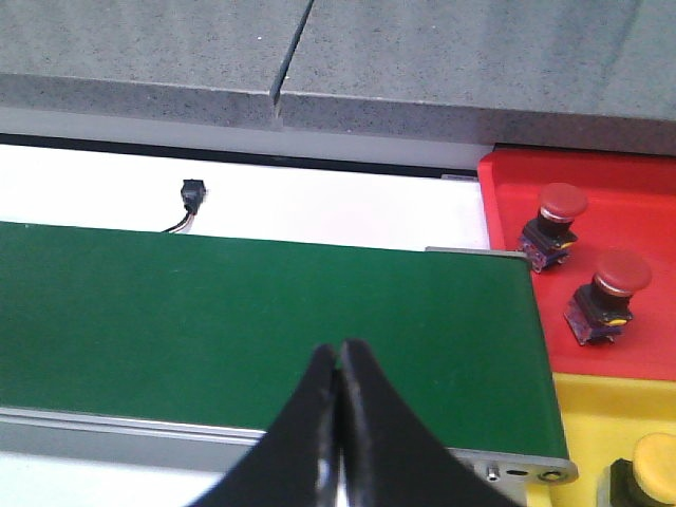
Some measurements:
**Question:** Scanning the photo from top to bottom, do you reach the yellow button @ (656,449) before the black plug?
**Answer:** no

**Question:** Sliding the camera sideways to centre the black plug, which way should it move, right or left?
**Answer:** left

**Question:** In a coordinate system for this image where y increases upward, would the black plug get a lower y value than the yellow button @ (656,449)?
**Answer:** no

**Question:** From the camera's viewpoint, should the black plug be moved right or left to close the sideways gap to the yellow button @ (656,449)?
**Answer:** right

